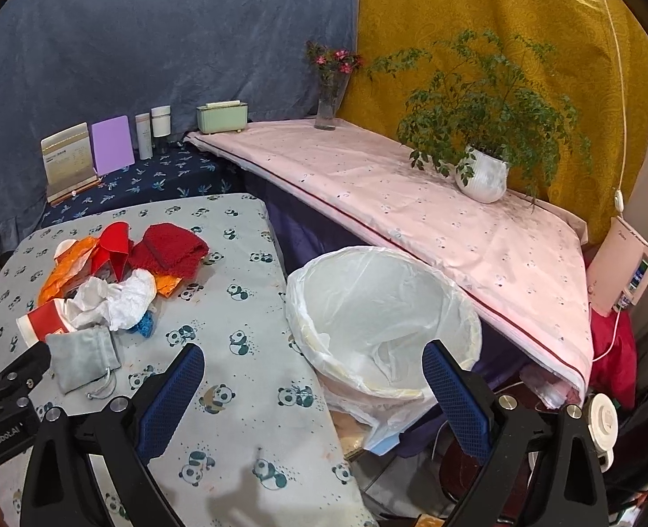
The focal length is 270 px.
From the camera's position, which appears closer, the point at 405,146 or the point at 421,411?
the point at 421,411

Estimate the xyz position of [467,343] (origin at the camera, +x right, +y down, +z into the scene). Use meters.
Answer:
(0.189, 0.103, 0.314)

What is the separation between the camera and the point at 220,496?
155 mm

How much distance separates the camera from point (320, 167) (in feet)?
2.235

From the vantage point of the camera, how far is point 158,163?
2.738 feet

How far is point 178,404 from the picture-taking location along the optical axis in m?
0.078

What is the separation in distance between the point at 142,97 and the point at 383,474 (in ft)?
5.507

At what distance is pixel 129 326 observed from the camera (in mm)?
245

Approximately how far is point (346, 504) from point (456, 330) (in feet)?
0.903

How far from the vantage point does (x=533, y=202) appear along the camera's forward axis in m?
0.539

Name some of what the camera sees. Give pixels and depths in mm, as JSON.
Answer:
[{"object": "flower vase", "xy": [328, 105], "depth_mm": 1088}, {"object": "potted plant", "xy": [483, 176], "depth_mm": 615}, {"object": "white-lined bin", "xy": [379, 322], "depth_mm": 500}, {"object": "pink-covered shelf", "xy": [401, 203], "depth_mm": 567}]

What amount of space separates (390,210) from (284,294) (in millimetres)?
279

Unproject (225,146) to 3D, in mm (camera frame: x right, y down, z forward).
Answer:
(-307, -369, 769)

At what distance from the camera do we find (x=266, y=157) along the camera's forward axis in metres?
0.661

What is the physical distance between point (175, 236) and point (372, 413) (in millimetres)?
360

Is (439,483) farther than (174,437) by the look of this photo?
Yes

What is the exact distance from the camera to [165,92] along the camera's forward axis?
80.1 centimetres

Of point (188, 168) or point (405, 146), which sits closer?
point (188, 168)
